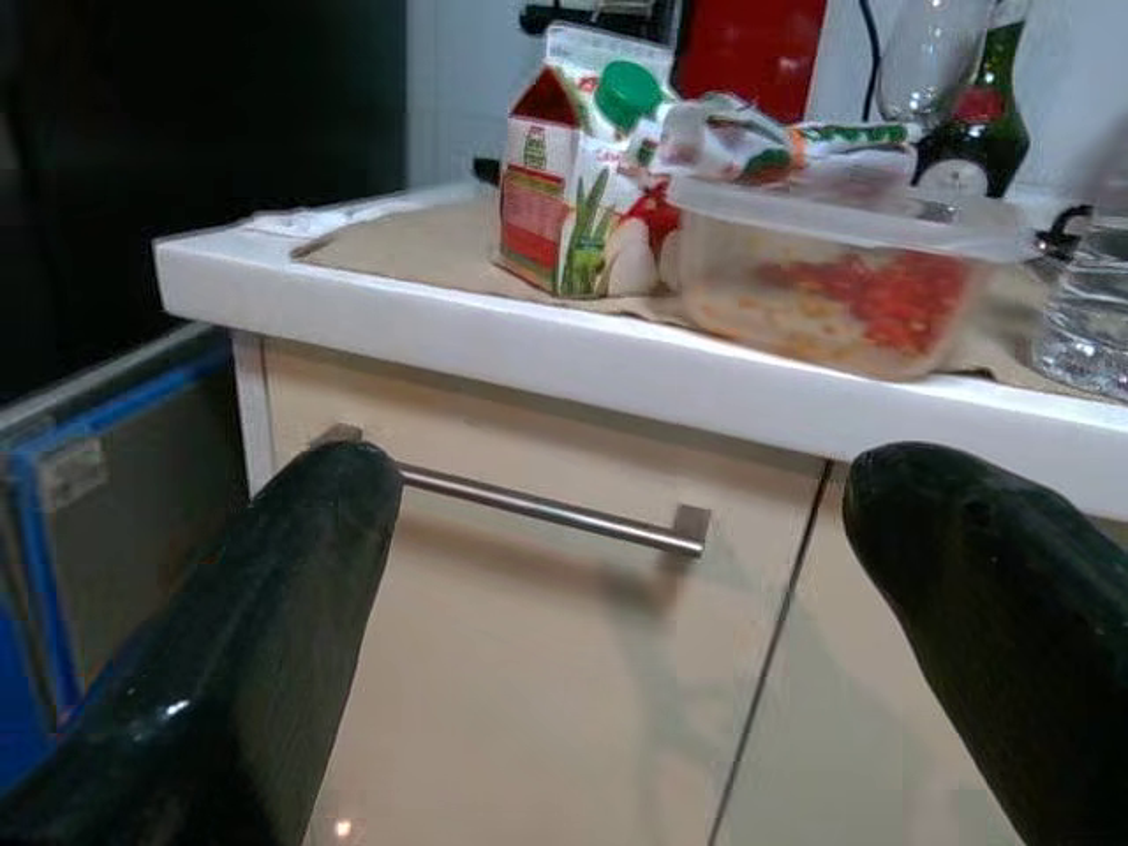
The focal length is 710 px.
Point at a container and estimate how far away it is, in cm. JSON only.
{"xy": [852, 281], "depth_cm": 25.1}
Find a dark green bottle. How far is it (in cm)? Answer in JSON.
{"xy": [973, 154], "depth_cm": 58.7}
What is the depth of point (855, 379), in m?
0.275
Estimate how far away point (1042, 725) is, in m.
0.065
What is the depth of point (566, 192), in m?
0.290
